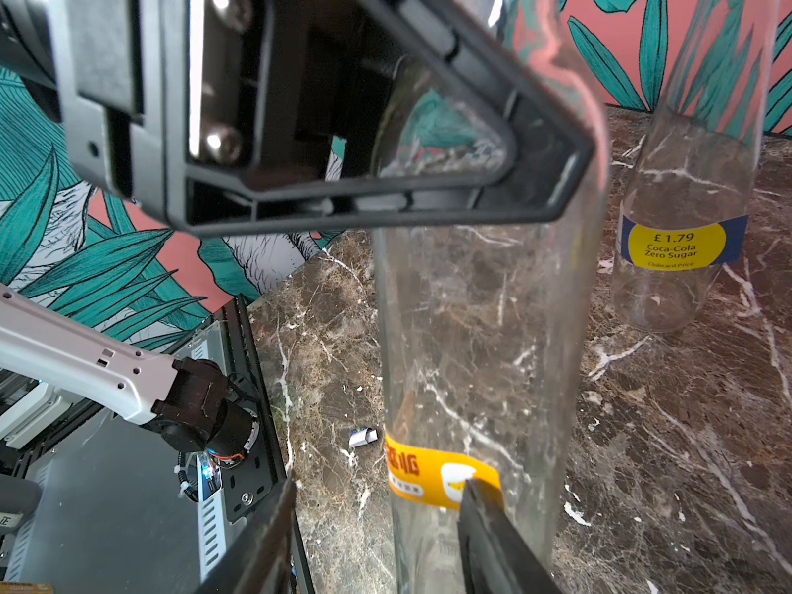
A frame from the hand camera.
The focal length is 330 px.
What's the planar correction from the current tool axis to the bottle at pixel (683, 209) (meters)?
It's 0.214 meters to the right and 0.041 meters up.
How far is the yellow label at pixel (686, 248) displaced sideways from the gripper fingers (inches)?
Approximately 9.1 inches to the right.
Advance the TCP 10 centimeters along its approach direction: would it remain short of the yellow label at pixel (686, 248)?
yes
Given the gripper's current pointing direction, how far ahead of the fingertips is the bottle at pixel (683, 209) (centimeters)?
Around 17.5 centimeters forward.
